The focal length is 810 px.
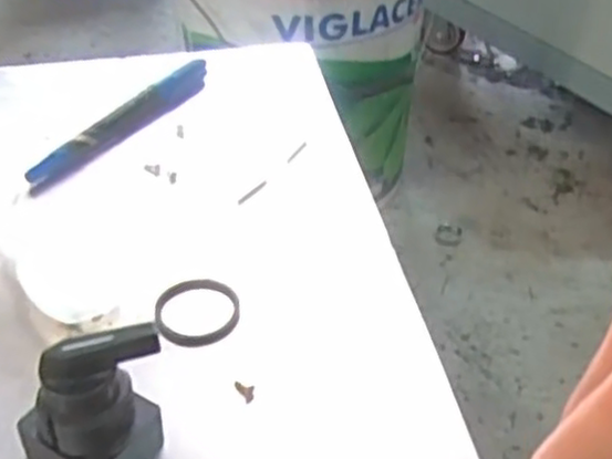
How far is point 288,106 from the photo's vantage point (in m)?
0.443

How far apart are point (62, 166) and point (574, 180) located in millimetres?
784

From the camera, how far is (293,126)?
42.9 cm

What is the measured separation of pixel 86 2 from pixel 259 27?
2.680 ft

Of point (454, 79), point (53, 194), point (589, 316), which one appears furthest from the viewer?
point (454, 79)

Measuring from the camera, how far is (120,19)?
1.409 meters

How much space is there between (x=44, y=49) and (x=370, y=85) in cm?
74.1

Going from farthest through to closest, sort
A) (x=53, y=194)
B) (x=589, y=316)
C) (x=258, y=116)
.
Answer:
(x=589, y=316), (x=258, y=116), (x=53, y=194)

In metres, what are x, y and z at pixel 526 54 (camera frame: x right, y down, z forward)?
(0.283, -0.225, 1.036)

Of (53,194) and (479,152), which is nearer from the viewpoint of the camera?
(53,194)

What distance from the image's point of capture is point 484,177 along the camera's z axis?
1.042 metres

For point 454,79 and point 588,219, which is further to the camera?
point 454,79

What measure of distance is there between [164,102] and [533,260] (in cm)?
57.9

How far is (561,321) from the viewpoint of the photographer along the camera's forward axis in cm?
84.0

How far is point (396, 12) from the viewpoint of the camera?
0.805 metres

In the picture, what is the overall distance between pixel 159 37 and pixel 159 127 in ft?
3.108

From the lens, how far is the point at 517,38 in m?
1.033

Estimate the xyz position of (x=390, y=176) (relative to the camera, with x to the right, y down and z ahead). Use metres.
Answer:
(0.098, -0.062, 0.941)

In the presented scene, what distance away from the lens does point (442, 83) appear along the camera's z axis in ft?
4.085

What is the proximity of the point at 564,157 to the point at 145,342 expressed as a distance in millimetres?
917

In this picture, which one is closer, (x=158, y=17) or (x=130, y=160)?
(x=130, y=160)

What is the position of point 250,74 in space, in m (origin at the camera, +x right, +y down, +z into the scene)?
(-0.032, -0.089, 0.467)

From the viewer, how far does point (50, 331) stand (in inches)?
12.42
